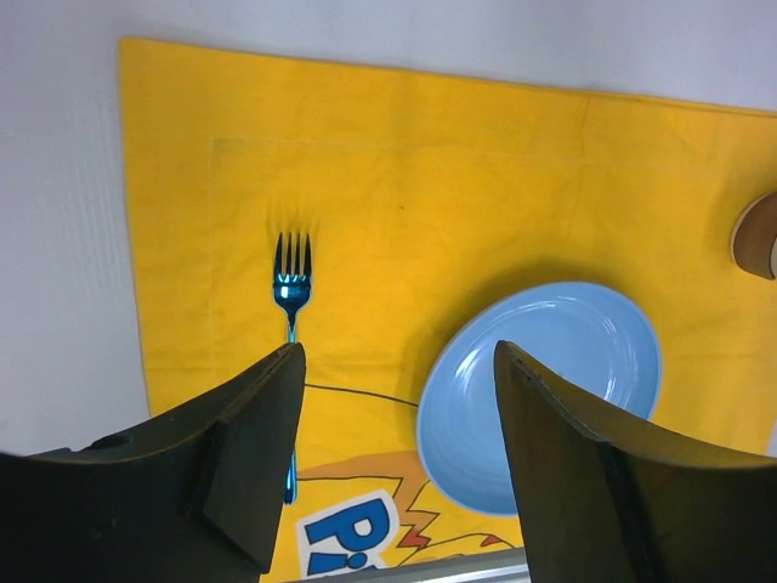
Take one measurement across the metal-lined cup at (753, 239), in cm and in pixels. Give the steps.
True span ≈ 5.3 cm
Endpoints: (753, 203), (753, 273)
Span in pixels = 273 - 203 = 70 px
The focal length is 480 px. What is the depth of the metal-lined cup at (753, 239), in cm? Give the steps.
Depth = focal length * true span / span in pixels = 480 * 5.3 / 70 = 36.3 cm
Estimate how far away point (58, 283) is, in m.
0.268
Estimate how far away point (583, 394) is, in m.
0.099
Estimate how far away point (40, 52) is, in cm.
23.1
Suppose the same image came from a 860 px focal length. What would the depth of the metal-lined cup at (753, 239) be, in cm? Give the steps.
Depth = focal length * true span / span in pixels = 860 * 5.3 / 70 = 65.1 cm
